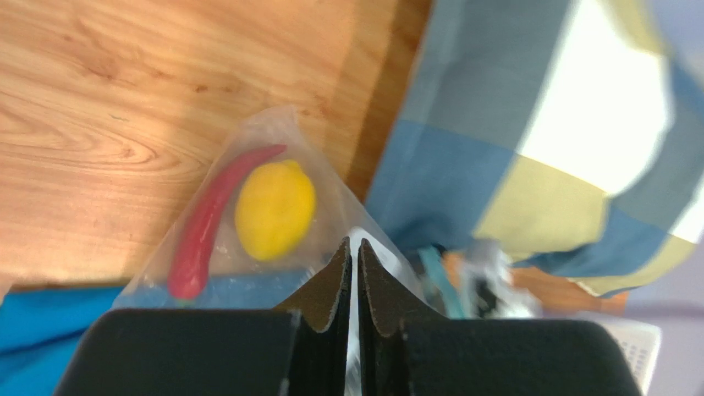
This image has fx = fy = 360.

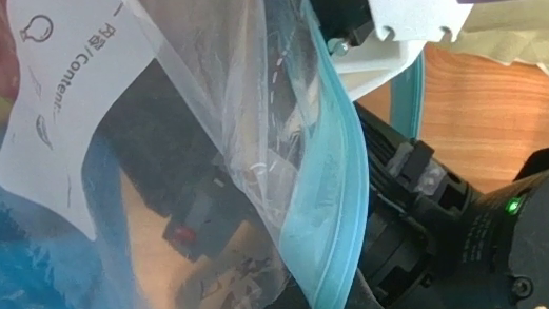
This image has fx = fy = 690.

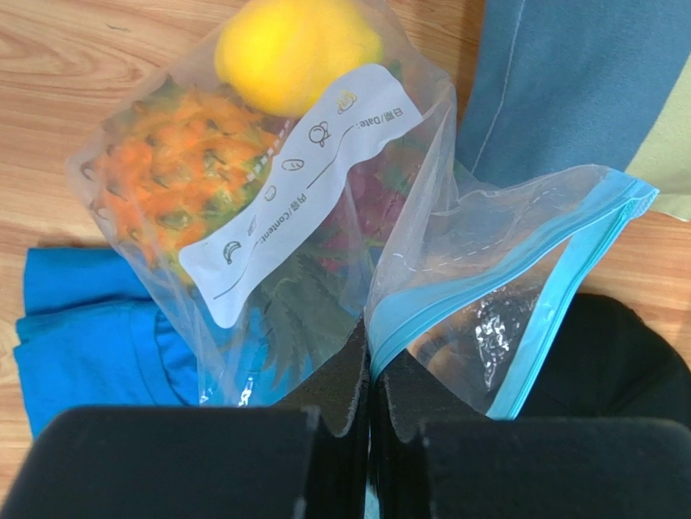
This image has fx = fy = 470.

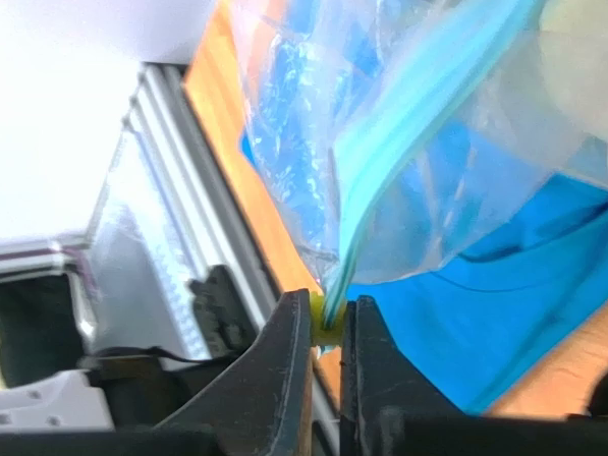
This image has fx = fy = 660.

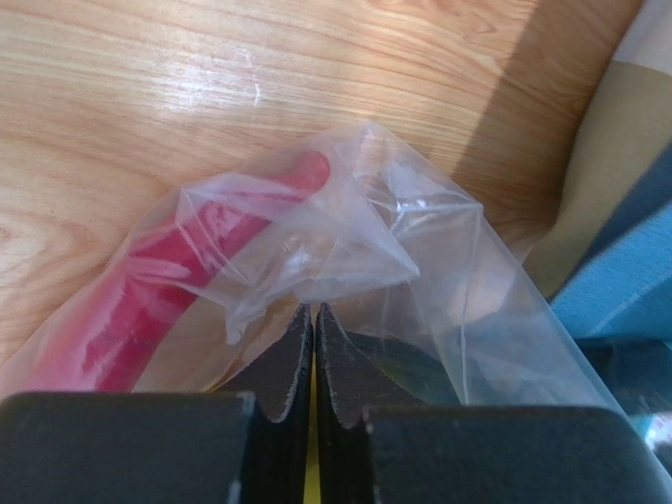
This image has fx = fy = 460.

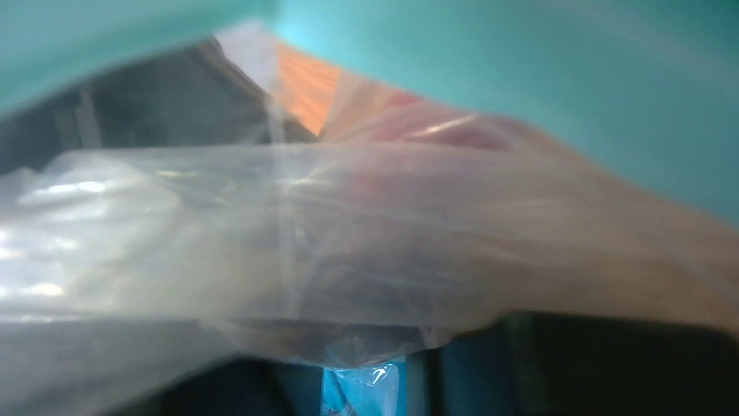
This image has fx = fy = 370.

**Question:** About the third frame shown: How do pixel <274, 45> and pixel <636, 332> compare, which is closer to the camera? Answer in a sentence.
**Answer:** Pixel <274, 45> and pixel <636, 332> differ in depth, and the closer of them is pixel <274, 45>.

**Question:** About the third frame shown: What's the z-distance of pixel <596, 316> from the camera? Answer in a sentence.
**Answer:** The depth of pixel <596, 316> is 0.314 m.

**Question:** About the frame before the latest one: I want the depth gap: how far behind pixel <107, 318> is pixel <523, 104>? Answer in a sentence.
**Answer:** Pixel <523, 104> is more remote from the camera than pixel <107, 318> by 0.059 m.

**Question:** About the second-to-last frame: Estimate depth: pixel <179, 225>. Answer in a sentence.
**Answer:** Along the camera's viewing axis, pixel <179, 225> is 0.115 m out.

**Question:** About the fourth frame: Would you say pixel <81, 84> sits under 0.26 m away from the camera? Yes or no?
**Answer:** No.

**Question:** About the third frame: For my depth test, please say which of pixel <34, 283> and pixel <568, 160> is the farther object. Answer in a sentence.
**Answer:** Depth comparison of pixel <34, 283> and pixel <568, 160>: the farther is pixel <34, 283>.

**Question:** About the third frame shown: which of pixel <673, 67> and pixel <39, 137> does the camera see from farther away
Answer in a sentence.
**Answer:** Of pixel <673, 67> and pixel <39, 137>, the one sitting further away is pixel <39, 137>.

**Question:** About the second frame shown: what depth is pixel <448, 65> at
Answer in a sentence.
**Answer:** In camera coordinates, pixel <448, 65> has a depth of 0.421 m.

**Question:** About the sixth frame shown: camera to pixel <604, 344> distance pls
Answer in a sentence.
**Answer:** From the lens, pixel <604, 344> is about 0.032 m away.

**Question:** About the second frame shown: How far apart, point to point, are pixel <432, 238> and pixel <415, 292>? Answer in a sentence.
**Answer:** The estimated distance from pixel <415, 292> to pixel <432, 238> is 0.019 m.

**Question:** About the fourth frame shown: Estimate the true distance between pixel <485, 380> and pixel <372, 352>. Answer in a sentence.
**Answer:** The actual distance between pixel <485, 380> and pixel <372, 352> is close to 0.230 m.

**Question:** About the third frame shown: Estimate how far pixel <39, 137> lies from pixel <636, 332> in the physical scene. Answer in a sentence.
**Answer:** A straight line from pixel <636, 332> to pixel <39, 137> would be 0.413 m long.

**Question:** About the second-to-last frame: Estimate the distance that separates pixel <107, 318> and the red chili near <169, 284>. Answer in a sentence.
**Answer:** From pixel <107, 318> to the red chili near <169, 284> it is 0.017 m.

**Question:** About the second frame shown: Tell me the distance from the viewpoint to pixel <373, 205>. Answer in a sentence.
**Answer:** Seen from the camera, pixel <373, 205> lies at a depth of 0.214 m.

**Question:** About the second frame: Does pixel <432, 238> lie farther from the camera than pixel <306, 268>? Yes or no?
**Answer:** Yes.

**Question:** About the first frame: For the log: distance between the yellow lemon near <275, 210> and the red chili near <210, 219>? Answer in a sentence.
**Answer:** The actual distance between the yellow lemon near <275, 210> and the red chili near <210, 219> is close to 0.056 m.

